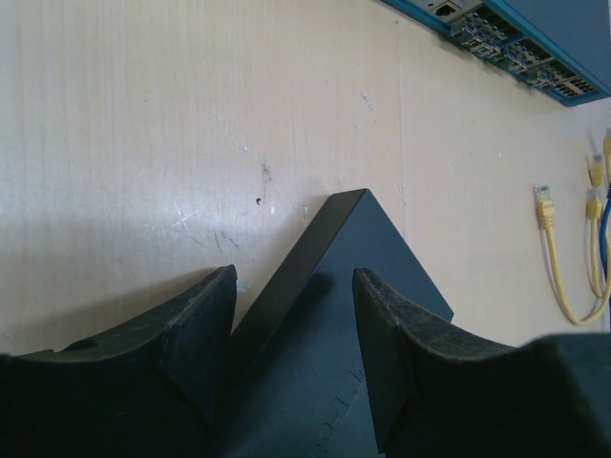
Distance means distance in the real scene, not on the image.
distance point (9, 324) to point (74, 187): 4.4 cm
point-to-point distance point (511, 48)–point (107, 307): 32.9 cm
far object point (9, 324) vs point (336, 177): point (336, 177)
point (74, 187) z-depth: 11.9 cm
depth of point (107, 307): 12.3 cm
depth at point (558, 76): 35.3 cm
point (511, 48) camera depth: 29.0 cm
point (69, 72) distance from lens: 11.9 cm
